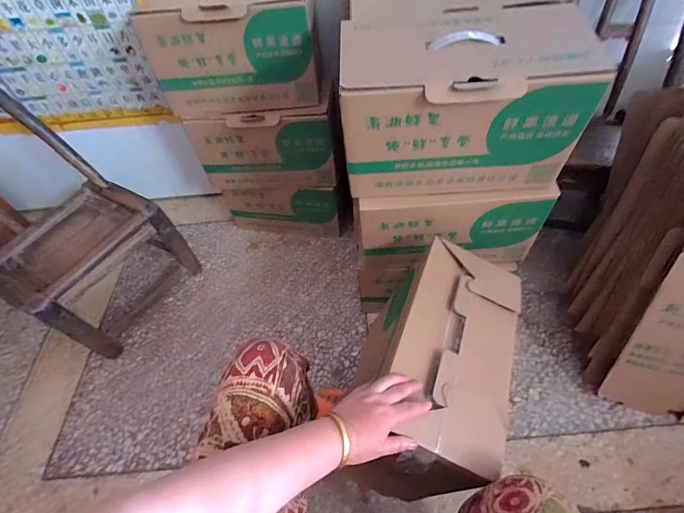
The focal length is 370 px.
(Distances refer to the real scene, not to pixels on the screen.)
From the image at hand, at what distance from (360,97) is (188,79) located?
57.9 centimetres

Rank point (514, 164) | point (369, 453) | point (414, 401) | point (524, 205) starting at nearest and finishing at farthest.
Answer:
point (369, 453)
point (414, 401)
point (514, 164)
point (524, 205)

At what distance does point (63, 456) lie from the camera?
3.034ft

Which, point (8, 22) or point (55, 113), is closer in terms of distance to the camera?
point (8, 22)

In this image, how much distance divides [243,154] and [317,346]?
1.887ft

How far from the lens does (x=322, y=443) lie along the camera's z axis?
42.8cm

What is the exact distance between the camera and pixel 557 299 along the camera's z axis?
1.058 meters

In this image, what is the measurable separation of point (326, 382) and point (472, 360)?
1.662ft

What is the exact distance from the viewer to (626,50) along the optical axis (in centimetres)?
104.1

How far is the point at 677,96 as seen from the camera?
791 mm

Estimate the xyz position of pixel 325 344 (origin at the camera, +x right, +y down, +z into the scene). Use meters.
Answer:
(-0.045, 0.249, 1.053)

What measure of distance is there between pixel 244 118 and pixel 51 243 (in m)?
0.619

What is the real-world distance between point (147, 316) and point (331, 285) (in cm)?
56.4

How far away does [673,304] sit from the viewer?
731mm

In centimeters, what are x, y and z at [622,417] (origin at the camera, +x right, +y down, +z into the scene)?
(67.8, 38.8, 87.6)

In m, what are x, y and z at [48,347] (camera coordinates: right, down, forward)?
(-0.871, 0.271, 1.130)

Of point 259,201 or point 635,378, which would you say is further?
point 259,201

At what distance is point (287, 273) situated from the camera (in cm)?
121.5

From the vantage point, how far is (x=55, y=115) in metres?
1.208

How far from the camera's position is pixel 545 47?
54.2 centimetres

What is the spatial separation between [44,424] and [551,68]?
1353 mm

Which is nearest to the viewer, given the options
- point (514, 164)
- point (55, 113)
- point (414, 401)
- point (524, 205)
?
point (414, 401)

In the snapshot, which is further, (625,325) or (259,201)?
(259,201)
